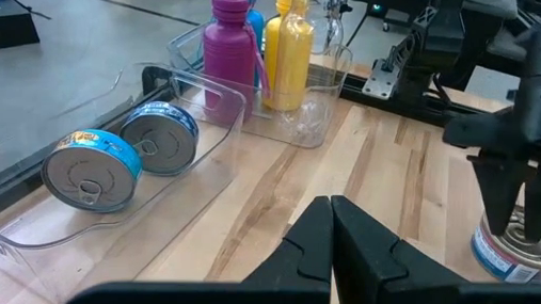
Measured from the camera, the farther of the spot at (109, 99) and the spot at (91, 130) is the spot at (109, 99).
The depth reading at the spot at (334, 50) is 50 centimeters.
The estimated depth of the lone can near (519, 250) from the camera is 33 centimeters.
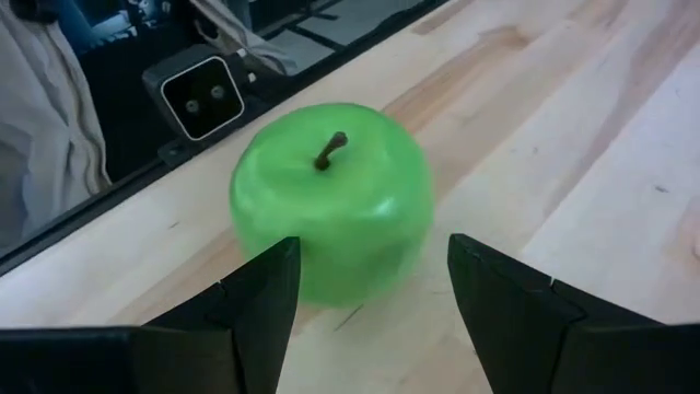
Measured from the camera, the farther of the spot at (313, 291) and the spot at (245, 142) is the spot at (245, 142).
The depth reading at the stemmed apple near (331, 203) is 11 centimeters.
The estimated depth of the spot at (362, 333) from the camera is 15 centimeters.
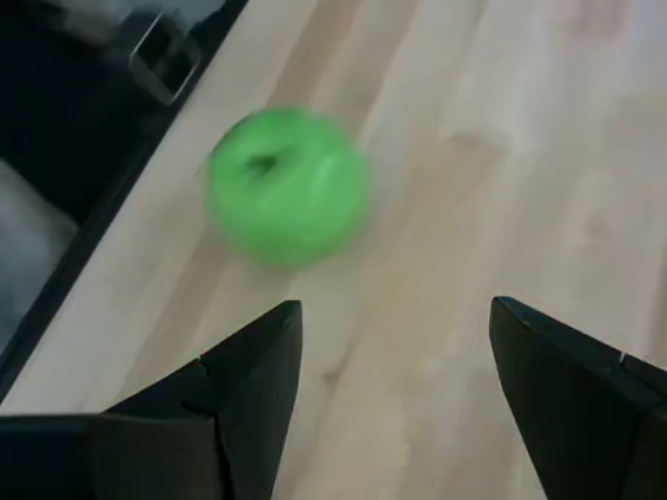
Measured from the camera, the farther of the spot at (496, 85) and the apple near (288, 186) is the spot at (496, 85).
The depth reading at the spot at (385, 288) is 24 centimeters.
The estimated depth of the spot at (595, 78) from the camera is 26 centimeters.
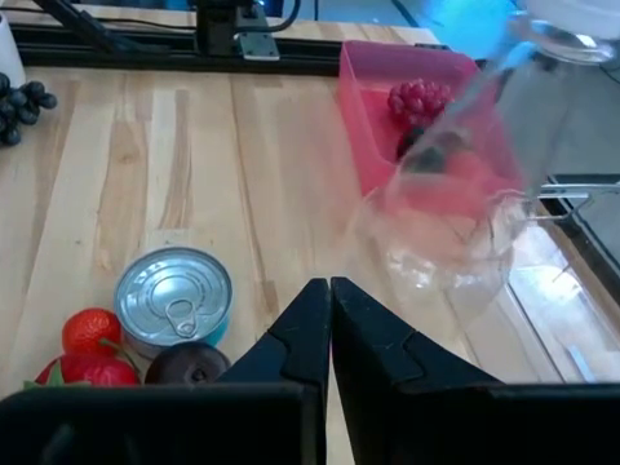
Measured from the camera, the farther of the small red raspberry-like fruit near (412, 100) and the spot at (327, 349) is the small red raspberry-like fruit near (412, 100).
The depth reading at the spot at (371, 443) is 7 centimeters.
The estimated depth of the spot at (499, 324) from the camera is 38 centimeters.
